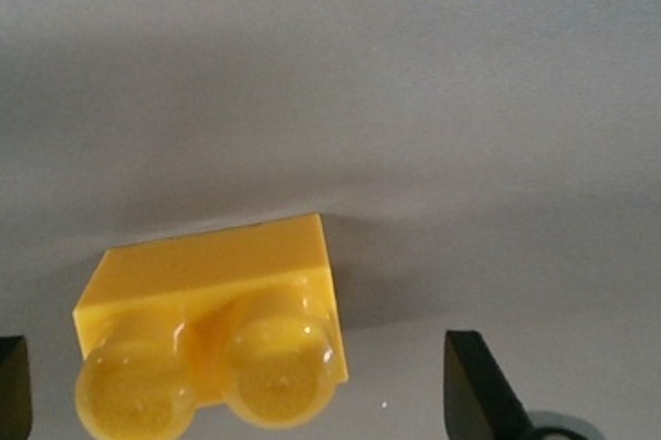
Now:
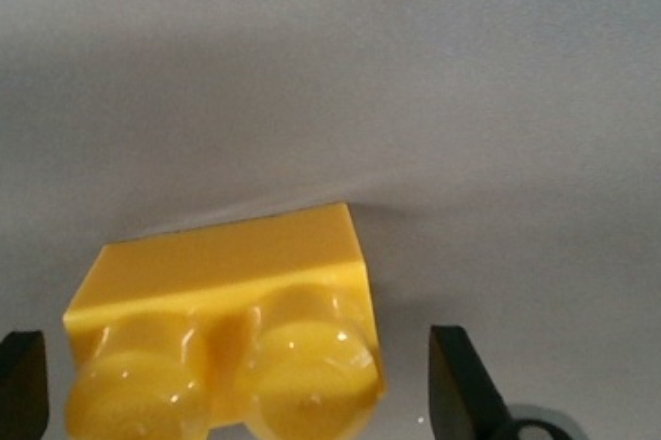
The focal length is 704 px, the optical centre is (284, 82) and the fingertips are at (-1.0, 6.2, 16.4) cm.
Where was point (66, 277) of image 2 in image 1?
[74, 277]
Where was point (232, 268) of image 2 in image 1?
[218, 271]
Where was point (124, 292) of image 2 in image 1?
[125, 290]
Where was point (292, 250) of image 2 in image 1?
[270, 256]
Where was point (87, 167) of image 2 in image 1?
[93, 180]
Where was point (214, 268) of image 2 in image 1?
[203, 271]
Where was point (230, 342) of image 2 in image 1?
[215, 333]
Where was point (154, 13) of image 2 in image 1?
[151, 46]
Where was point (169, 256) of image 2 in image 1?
[164, 259]
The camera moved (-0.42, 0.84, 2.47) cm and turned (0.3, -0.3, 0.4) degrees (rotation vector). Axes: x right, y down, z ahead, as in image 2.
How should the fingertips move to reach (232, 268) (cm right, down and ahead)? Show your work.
Same point in image 1: (218, 271)
Lens distortion: small
Corrected for the turn = (218, 271) rotated by (-0.3, 0.3, -0.4) degrees = (223, 275)
Disparity in x = 223 - 232 = -9 px, too small to triangulate
Depth by eye ≈ 15.0 cm
Right of the camera = (x - centre x) * depth / focal length = (232 - 284) * 15.0 / 704 = -1.1 cm
Down from the camera = (y - centre y) * depth / focal length = (268 - 82) * 15.0 / 704 = 4.0 cm
From the fingertips = (right, down, depth) - fingertips = (-1.1, 4.0, 15.0) - (-1.0, 6.2, 16.4) = (-0.1, -2.2, -1.4) cm
Between the fingers? no
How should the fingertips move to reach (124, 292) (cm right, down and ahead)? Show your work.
Same point in image 1: (125, 290)
Lens distortion: small
Corrected for the turn = (125, 290) rotated by (-0.3, 0.3, -0.4) degrees = (130, 295)
Disparity in x = 130 - 124 = 6 px, too small to triangulate
Depth by eye ≈ 14.7 cm
Right of the camera = (x - centre x) * depth / focal length = (124 - 284) * 14.7 / 704 = -3.3 cm
Down from the camera = (y - centre y) * depth / focal length = (292 - 82) * 14.7 / 704 = 4.4 cm
From the fingertips = (right, down, depth) - fingertips = (-3.3, 4.4, 14.7) - (-1.0, 6.2, 16.4) = (-2.3, -1.8, -1.7) cm
Between the fingers? no
